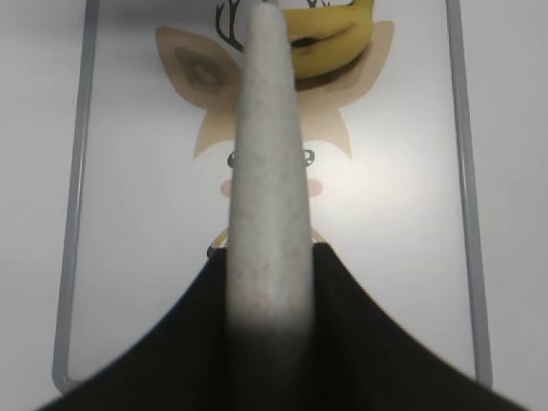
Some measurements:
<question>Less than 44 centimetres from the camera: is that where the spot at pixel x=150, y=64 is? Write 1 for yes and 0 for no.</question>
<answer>1</answer>
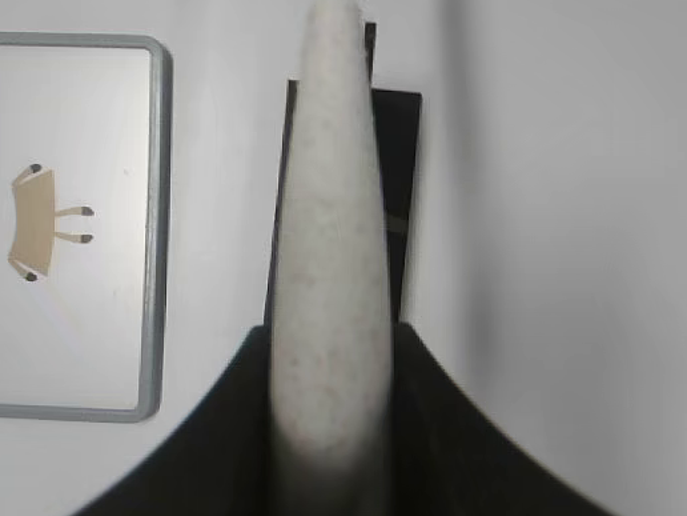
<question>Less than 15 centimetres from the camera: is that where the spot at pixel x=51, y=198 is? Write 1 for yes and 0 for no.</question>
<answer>0</answer>
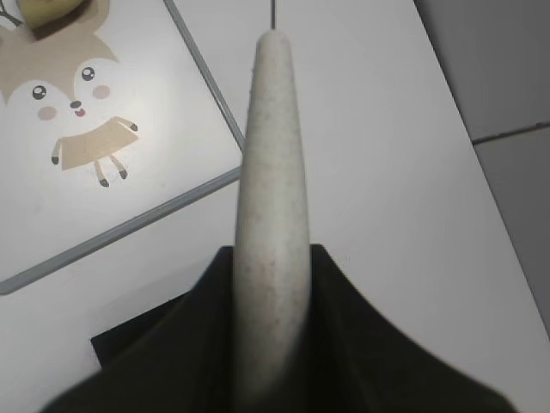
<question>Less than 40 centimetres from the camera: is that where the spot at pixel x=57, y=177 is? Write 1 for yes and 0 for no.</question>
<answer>1</answer>
